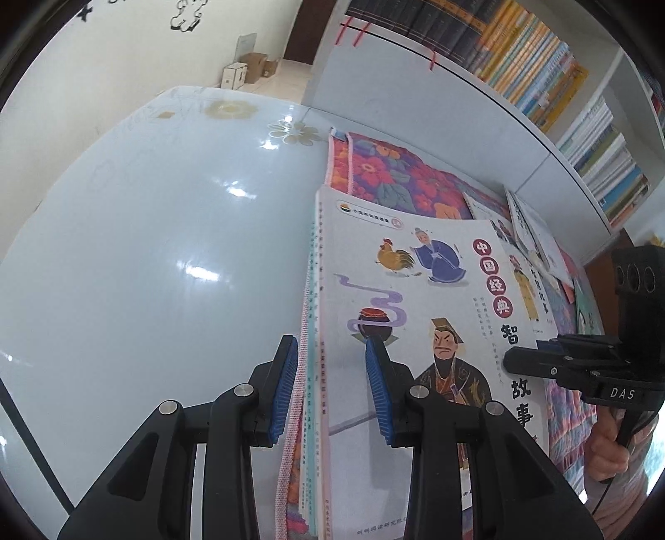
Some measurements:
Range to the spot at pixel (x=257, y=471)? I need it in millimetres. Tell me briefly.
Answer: About 116 mm from the camera.
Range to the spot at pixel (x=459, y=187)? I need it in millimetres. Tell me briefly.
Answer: About 361 mm from the camera.
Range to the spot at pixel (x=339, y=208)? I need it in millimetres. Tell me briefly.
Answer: About 177 mm from the camera.
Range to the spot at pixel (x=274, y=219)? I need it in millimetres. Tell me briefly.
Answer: About 218 mm from the camera.
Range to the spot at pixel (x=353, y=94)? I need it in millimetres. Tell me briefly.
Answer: About 357 mm from the camera.
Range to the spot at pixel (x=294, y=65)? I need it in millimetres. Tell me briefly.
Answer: About 2843 mm from the camera.
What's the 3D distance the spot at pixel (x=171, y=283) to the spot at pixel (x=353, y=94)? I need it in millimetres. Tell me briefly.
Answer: Approximately 406 mm.
